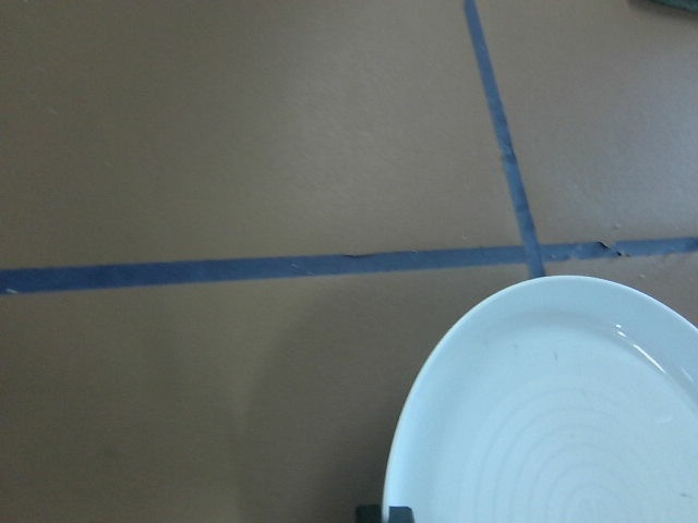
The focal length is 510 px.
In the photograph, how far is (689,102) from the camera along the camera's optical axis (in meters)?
0.34

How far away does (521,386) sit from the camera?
0.706ft

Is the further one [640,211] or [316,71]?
[640,211]

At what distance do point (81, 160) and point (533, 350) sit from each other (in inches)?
8.17

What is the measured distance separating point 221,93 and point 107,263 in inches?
3.77

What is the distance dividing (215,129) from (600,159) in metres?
0.22

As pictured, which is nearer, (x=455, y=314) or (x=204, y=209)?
(x=204, y=209)

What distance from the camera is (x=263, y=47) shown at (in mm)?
253

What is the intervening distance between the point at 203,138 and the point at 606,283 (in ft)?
0.63

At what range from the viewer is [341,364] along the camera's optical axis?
0.22 m

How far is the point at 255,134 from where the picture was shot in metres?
0.24

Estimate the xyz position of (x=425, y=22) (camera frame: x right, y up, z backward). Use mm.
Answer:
(44, 139, -291)

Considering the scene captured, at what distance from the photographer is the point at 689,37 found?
363mm

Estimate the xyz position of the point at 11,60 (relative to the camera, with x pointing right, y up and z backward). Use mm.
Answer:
(-144, 87, -215)

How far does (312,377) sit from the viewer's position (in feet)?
0.70

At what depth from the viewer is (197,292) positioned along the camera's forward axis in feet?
0.68

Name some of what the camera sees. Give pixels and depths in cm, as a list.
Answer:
- plate (556, 414): 21.9 cm
